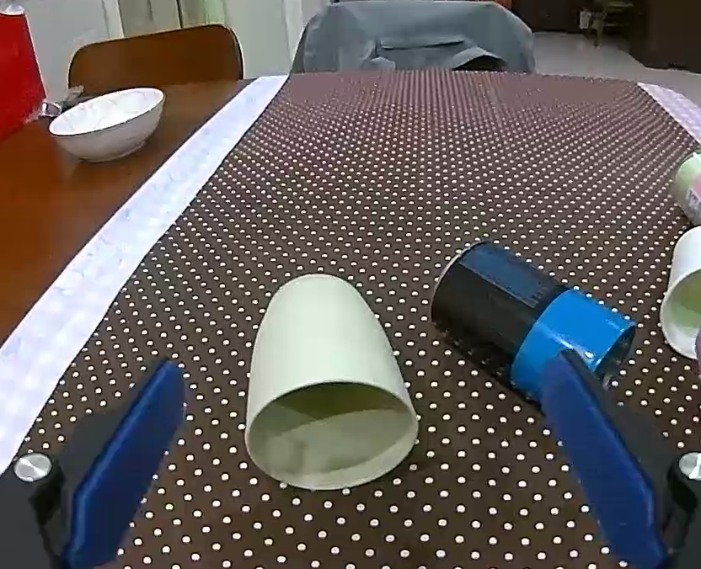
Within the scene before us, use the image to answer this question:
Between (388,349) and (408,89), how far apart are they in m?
0.58

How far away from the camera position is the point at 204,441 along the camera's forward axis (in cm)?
28.2

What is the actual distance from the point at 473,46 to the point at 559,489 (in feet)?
3.15

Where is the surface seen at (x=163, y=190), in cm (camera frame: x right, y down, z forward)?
(-20.5, -9.8, 53.2)

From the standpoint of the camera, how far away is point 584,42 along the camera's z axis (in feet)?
12.47

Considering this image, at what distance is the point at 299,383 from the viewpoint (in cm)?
21.7

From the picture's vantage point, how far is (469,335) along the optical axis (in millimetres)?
291

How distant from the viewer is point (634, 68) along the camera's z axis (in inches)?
124.75

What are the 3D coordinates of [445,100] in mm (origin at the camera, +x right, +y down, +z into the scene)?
(134, -258, 691)

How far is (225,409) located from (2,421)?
16.3cm

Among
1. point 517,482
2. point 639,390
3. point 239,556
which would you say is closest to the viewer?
point 239,556

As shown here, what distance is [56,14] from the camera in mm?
1102

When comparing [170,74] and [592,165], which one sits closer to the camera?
[592,165]

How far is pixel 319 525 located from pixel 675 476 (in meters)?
0.20

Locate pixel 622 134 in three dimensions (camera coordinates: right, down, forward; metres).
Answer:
(0.350, -0.185, 0.580)

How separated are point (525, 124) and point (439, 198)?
230 millimetres

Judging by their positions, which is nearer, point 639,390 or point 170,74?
point 639,390

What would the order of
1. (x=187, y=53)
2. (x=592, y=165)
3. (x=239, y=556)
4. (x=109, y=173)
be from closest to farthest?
(x=239, y=556), (x=592, y=165), (x=109, y=173), (x=187, y=53)

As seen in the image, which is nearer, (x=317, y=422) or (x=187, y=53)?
(x=317, y=422)

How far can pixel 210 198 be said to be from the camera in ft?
1.68

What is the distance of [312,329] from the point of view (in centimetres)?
24.8

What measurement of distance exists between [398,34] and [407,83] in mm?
310

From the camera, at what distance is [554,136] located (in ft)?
1.91
